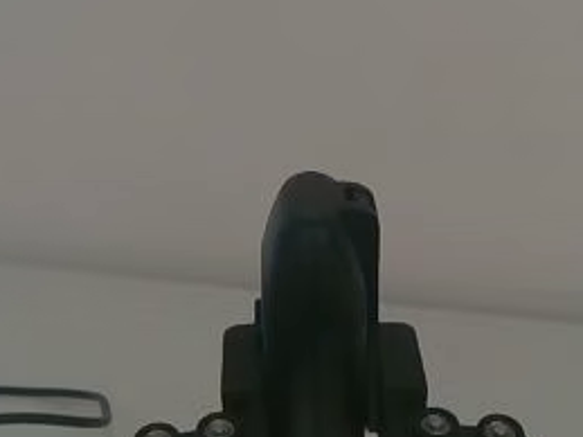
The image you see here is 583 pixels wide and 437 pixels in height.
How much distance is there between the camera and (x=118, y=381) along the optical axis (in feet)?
1.98

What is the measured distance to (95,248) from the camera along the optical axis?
0.76 m

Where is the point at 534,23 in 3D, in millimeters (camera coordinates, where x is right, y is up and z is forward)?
(156, 125, 561)

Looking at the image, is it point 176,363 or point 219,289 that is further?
point 219,289

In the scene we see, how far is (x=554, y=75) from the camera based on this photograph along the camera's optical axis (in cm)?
57.3

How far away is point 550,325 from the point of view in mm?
612

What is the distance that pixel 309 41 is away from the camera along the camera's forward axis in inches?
24.21

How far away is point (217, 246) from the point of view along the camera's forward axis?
720mm

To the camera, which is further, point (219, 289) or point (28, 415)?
point (219, 289)

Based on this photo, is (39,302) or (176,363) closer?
(176,363)

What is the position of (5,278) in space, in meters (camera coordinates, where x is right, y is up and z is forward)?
(-0.241, -0.049, 0.747)

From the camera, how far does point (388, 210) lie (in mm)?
657

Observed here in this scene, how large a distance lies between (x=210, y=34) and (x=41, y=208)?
0.774 feet

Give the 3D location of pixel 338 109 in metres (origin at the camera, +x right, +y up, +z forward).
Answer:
(0.034, 0.079, 0.631)

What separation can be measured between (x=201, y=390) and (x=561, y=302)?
0.27 meters

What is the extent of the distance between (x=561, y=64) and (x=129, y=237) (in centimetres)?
37.5

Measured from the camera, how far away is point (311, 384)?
0.526ft

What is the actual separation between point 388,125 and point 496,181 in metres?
0.09

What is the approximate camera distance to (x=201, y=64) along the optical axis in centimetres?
64.9

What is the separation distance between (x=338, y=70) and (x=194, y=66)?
0.363ft

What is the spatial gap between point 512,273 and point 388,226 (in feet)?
0.32
